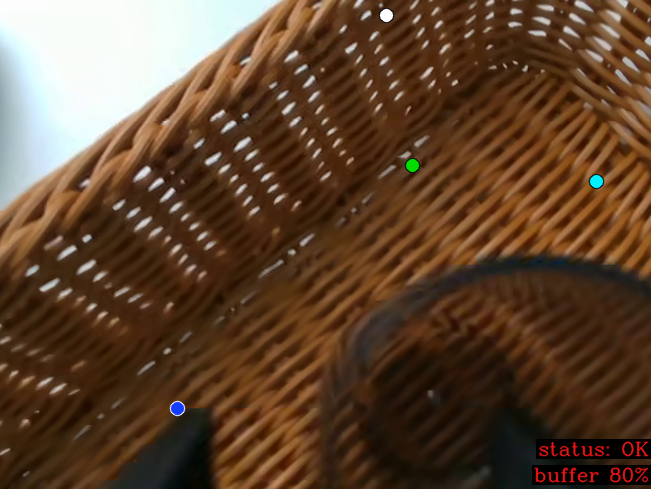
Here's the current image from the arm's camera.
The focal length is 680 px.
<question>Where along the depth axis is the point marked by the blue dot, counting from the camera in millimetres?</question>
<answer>225 millimeters from the camera.</answer>
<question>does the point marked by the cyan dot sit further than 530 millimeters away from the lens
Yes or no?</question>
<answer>no</answer>
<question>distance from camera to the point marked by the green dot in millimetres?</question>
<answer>About 245 millimeters from the camera.</answer>
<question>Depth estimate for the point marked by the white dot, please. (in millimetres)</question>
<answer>208 millimeters.</answer>
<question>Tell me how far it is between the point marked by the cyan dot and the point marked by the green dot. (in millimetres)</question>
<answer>I get 65 millimeters.</answer>
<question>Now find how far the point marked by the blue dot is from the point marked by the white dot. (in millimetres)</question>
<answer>141 millimeters</answer>
